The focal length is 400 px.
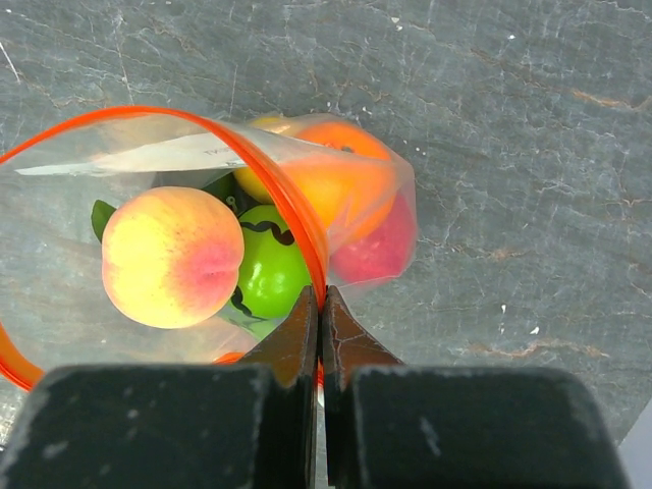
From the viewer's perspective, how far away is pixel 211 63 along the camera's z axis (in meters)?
0.321

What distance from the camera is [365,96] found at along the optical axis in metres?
0.345

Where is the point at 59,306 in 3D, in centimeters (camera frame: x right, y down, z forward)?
(-22.5, 5.1, 33.3)

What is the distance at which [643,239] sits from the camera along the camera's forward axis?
41.7 centimetres

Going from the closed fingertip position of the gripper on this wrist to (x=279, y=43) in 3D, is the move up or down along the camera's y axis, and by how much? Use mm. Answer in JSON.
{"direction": "up", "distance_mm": 184}

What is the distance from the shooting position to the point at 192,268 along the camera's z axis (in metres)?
0.219

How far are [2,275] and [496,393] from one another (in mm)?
402

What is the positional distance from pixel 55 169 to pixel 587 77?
0.480 meters

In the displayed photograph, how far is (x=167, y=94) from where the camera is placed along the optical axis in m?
0.319

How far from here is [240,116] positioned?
1.087ft

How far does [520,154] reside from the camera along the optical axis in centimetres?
37.8

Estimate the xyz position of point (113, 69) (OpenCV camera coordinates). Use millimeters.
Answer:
(-167, -139, 310)

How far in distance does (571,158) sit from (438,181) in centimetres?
14.0

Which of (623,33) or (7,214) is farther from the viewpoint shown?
(623,33)

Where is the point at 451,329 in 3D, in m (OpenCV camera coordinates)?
(0.126, 0.084, 0.398)

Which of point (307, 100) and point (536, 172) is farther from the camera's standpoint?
point (536, 172)

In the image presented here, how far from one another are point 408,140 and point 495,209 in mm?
111

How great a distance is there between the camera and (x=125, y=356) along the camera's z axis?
13.76 inches

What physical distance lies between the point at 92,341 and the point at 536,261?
426mm

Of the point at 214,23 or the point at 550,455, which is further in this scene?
the point at 214,23

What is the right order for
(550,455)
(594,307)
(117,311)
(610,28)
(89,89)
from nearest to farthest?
(550,455) → (89,89) → (117,311) → (610,28) → (594,307)

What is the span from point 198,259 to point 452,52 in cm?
28.8

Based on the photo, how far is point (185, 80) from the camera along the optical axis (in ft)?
1.049

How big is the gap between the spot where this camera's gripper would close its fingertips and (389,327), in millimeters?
253

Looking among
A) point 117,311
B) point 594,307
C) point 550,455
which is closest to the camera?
point 550,455

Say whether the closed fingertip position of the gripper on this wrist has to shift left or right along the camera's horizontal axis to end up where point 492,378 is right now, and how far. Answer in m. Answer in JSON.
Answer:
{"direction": "right", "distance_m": 0.016}

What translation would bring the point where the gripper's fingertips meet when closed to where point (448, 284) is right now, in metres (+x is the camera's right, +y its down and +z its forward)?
(0.122, 0.021, 0.239)
